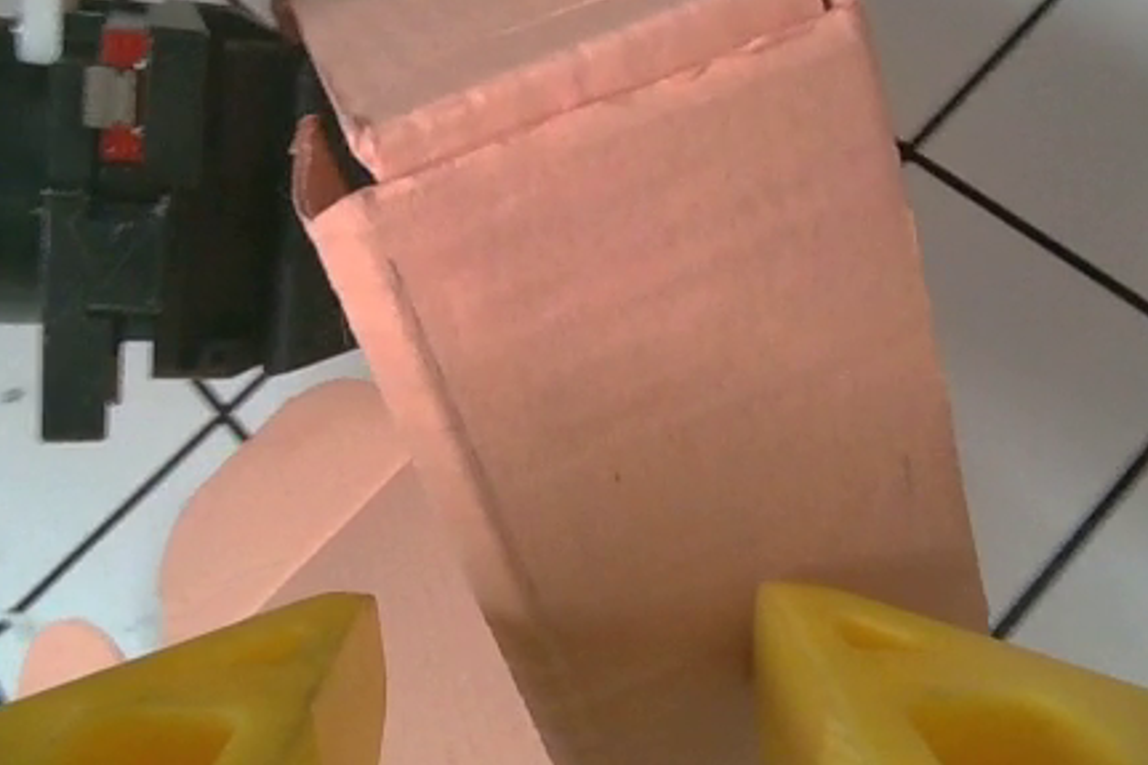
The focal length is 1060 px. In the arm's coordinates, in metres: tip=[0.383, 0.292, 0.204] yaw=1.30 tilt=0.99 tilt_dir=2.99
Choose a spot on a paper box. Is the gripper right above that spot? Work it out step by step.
Paper box: pixel (627, 257)
Spot straight below the gripper: (563, 642)
Gap right in the picture ≈ 0.010 m
Gap up in the picture ≈ 0.024 m
Picture right, in the arm's axes = (cos(yaw), sin(yaw)) = (cos(1.30), sin(1.30)) = (0.267, 0.964)
Picture up, in the arm's axes = (-sin(yaw), cos(yaw)) = (-0.964, 0.267)
Move = gap right * picture right + gap up * picture up = 0.010 * (0.267, 0.964) + 0.024 * (-0.964, 0.267) = (-0.020, 0.016) m
Goal = tip + move = (0.383, 0.292) + (-0.020, 0.016) = (0.363, 0.308) m
Length of the move = sqrt((-0.020)^2 + 0.016^2) = 0.026 m
Lined up (within 0.02 m)? 0.026 >= 0.02, so no
